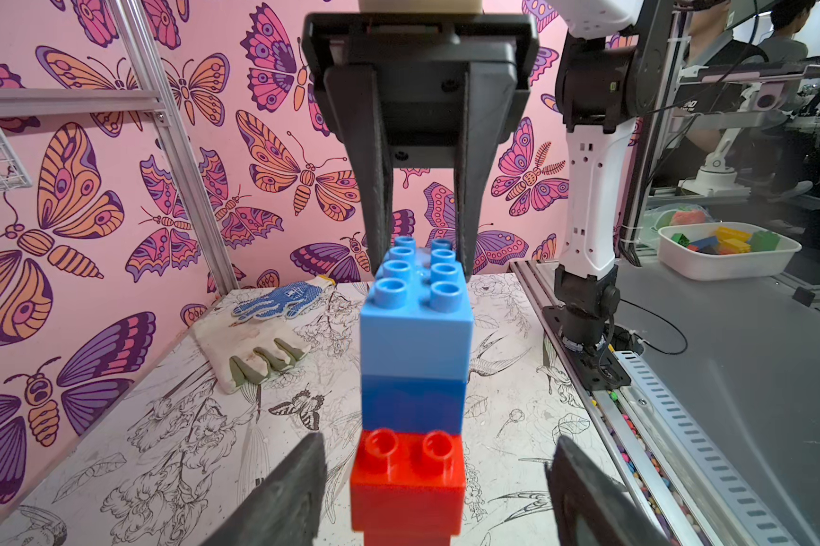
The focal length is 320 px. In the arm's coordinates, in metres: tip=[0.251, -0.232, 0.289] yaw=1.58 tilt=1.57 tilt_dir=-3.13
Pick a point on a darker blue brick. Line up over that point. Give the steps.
Darker blue brick: at (412, 404)
Spot straight below the gripper: (440, 451)
Error right in the image ≈ -0.007 m
Error up in the image ≈ 0.004 m
Image right, in the arm's axes = (cos(yaw), sin(yaw)) = (cos(1.58), sin(1.58)) = (-0.009, 1.000)
Image up, in the arm's axes = (-sin(yaw), cos(yaw)) = (-1.000, -0.009)
Move = error right · image right + error up · image up = -0.007 · (-0.009, 1.000) + 0.004 · (-1.000, -0.009) = (-0.004, -0.007) m
Goal = tip + move = (0.251, -0.232) + (-0.004, -0.007) = (0.247, -0.239) m
Distance to move = √((-0.004)² + (-0.007)²) = 0.008 m
Lined up to begin with (within 0.02 m)? 0.008 < 0.02, so yes
